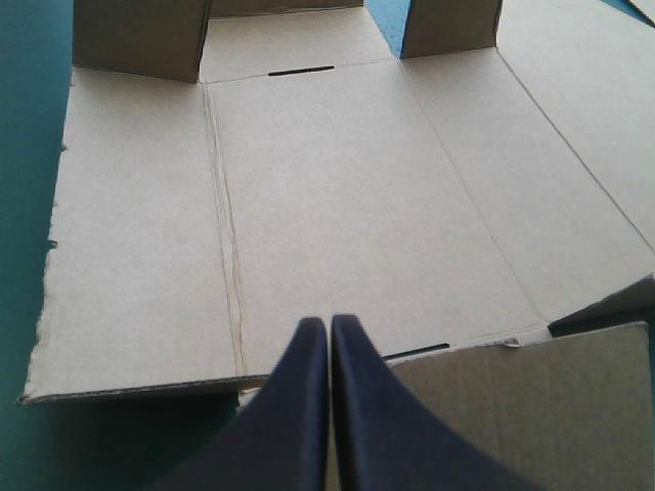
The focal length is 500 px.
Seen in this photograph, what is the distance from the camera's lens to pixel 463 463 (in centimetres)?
6.3

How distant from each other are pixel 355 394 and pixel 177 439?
0.671 feet

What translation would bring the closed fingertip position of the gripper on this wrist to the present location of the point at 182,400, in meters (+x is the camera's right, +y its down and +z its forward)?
(-0.074, 0.062, 0.144)

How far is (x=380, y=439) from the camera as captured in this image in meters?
0.07

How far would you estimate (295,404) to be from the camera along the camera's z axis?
0.08 m

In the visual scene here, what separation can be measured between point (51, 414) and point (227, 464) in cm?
24.1

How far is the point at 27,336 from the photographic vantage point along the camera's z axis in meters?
0.28

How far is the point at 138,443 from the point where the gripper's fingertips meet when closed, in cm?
17.9

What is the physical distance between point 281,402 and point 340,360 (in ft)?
0.06

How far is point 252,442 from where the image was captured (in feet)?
0.23

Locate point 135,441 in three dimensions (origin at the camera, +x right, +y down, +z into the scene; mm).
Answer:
(-93, 109, 252)

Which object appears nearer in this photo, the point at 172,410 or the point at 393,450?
the point at 393,450

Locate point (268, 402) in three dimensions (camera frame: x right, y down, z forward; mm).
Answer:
(-9, 29, 81)

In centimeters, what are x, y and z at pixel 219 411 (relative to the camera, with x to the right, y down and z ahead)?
(-5.3, 9.9, 26.1)

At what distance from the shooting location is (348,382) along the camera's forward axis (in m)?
0.09

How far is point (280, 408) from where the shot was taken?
7.9 centimetres

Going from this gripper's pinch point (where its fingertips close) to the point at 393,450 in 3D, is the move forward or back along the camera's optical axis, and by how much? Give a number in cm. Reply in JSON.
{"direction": "back", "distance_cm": 5.4}

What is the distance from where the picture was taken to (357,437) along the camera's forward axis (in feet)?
0.23

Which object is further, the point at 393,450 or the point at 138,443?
the point at 138,443

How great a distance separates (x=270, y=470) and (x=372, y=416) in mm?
19

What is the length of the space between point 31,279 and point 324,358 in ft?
0.90

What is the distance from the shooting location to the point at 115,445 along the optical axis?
9.86 inches
